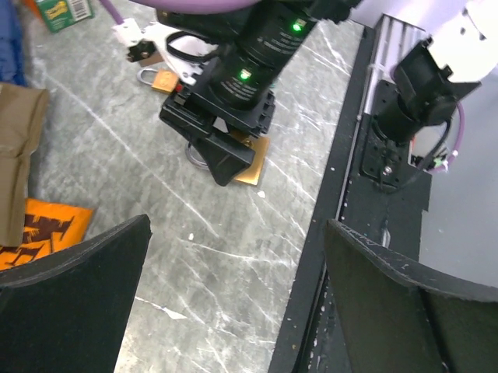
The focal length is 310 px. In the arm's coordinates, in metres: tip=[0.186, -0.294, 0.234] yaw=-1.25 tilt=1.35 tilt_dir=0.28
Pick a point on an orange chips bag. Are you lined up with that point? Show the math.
Orange chips bag: pixel (56, 227)
Spot straight below the gripper: (209, 289)
Gap right in the picture ≈ -0.157 m
Gap up in the picture ≈ 0.045 m
Picture right, in the arm's axes = (cos(yaw), sin(yaw)) = (cos(-1.25), sin(-1.25)) = (0.315, -0.949)
Picture up, in the arm's axes = (-sin(yaw), cos(yaw)) = (0.949, 0.315)
Move = gap right * picture right + gap up * picture up = -0.157 * (0.315, -0.949) + 0.045 * (0.949, 0.315) = (-0.007, 0.163) m
Target = tip + move = (0.186, -0.294) + (-0.007, 0.163) = (0.179, -0.131) m
Distance to move = sqrt((-0.007)^2 + 0.163^2) = 0.163 m
Lined up (within 0.02 m)? 0.163 >= 0.02, so no
